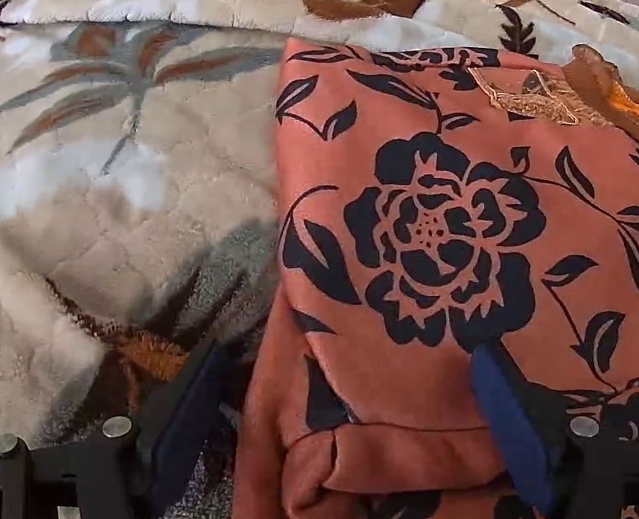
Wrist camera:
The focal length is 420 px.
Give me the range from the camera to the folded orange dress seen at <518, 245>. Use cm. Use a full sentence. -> The camera sees the folded orange dress seen at <518, 245> at a depth of 12.9cm.
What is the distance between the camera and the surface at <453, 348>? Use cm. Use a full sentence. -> The surface at <453, 348> is at a depth of 11.4cm.
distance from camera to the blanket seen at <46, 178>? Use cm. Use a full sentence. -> The camera sees the blanket seen at <46, 178> at a depth of 15.4cm.
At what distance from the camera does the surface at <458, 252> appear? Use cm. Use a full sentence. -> The range from the camera to the surface at <458, 252> is 12.8cm.
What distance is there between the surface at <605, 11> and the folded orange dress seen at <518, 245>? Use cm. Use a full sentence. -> The Euclidean distance from the surface at <605, 11> to the folded orange dress seen at <518, 245> measures 39.1cm.
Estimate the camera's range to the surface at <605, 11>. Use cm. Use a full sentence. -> From where the picture was taken, the surface at <605, 11> is about 30.2cm away.
